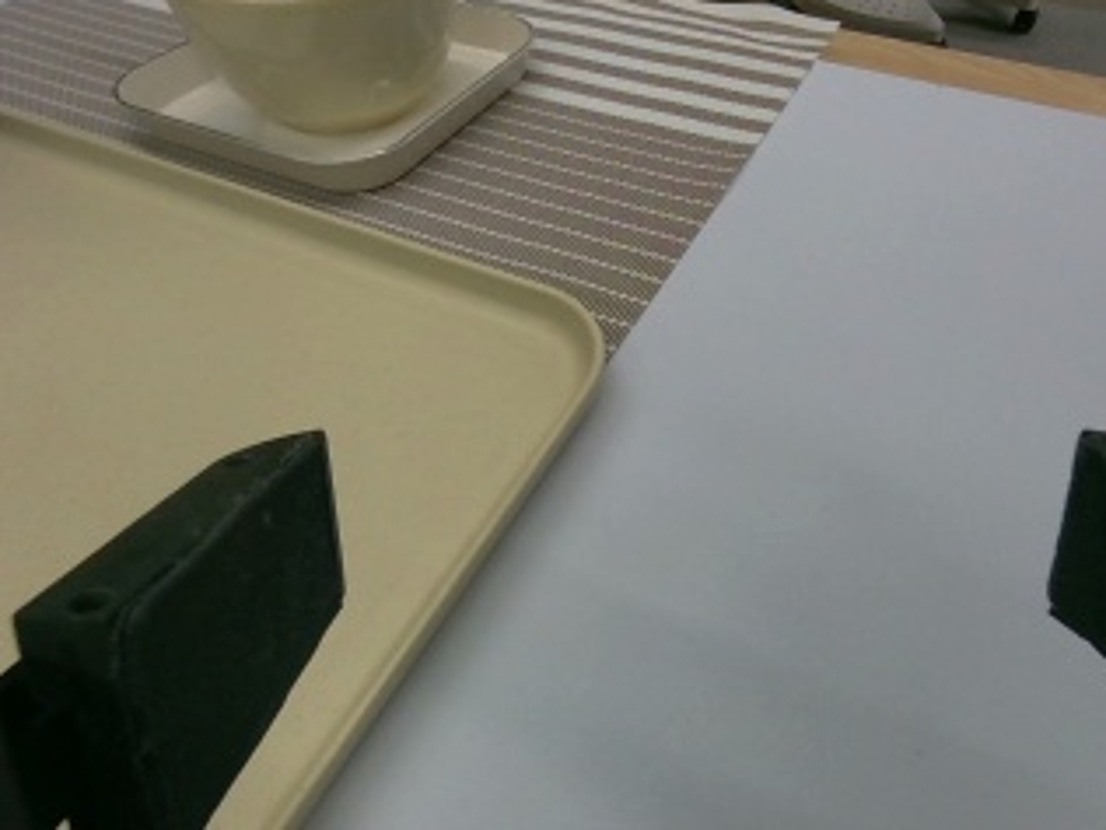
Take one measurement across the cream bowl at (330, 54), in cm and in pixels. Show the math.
Actual size ≈ 9.1 cm
Edge pixels: (208, 61), (442, 61)
Size in pixels = 442 − 208 = 234 px
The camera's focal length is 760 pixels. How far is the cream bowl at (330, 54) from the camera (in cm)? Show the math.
Distance = focal length × actual size / size in pixels = 760 × 9.1 / 234 = 29.6 cm
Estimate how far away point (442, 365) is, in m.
0.237
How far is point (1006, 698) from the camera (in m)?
0.172
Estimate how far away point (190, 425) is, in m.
0.221
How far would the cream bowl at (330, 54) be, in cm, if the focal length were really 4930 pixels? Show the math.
Distance = focal length × actual size / size in pixels = 4930 × 9.1 / 234 = 191.7 cm
